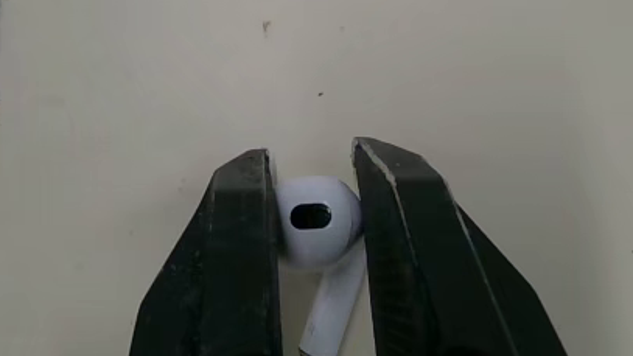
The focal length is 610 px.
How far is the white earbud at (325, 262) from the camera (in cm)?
10.2
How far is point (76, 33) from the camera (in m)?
0.12
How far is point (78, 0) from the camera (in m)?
0.12
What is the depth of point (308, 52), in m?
0.11
